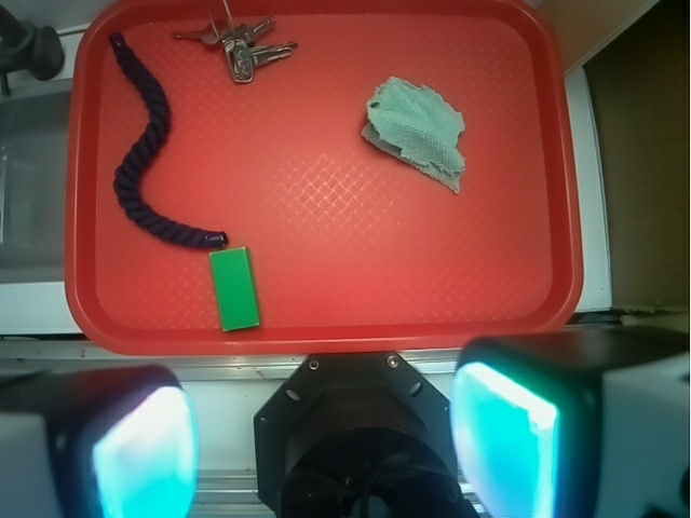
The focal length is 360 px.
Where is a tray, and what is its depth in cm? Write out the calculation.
Location: (517, 313)
Opposite edges: (68, 177), (574, 177)
Apparent size = 574 - 68 = 506 px
True size ≈ 41.2 cm
Depth = focal length · true size / apparent size = 360 · 41.2 / 506 = 29.3 cm
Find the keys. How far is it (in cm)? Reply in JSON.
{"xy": [240, 50], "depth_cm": 28.3}
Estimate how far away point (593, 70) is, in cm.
29.2
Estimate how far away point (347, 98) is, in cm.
29.1
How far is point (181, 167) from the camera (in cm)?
28.5
